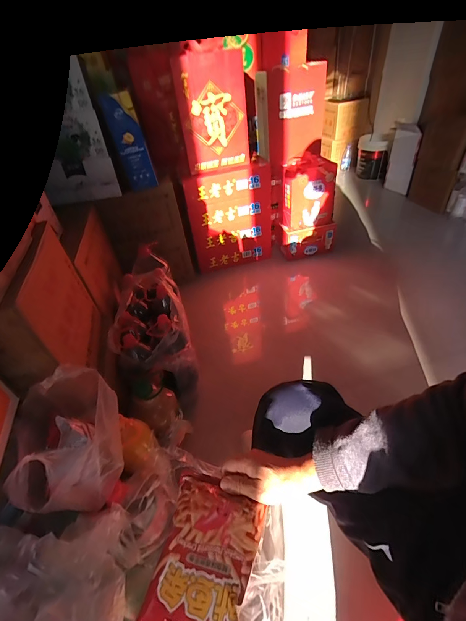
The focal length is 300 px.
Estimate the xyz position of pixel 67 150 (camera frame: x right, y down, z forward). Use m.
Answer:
(-0.592, -0.570, 1.059)

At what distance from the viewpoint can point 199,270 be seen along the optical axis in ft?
5.31

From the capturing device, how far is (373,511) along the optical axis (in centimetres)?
38.0

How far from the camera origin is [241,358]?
2221 mm

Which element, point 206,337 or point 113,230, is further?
point 206,337

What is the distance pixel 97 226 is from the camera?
1.12 m

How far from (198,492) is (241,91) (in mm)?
1322

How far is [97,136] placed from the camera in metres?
1.06

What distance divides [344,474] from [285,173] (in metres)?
1.34

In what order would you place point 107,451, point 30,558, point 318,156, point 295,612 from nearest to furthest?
point 30,558
point 107,451
point 295,612
point 318,156

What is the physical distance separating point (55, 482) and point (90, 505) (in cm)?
9.8

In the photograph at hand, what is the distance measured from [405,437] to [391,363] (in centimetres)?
81.4

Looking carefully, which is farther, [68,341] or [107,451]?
[68,341]

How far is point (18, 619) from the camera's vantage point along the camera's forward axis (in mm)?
412

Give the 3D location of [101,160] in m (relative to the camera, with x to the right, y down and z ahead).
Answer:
(-0.490, -0.559, 1.107)

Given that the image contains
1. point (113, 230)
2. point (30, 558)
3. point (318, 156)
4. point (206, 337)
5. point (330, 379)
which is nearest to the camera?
point (30, 558)

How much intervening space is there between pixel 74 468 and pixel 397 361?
40.31 inches

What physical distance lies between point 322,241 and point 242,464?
1.43 metres

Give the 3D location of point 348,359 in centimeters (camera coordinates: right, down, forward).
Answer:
(41.7, 17.7, 106.9)

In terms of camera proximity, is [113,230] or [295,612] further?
[113,230]

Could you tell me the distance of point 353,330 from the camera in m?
1.12

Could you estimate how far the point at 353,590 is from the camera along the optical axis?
2.069ft

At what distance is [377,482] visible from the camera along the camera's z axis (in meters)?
0.34
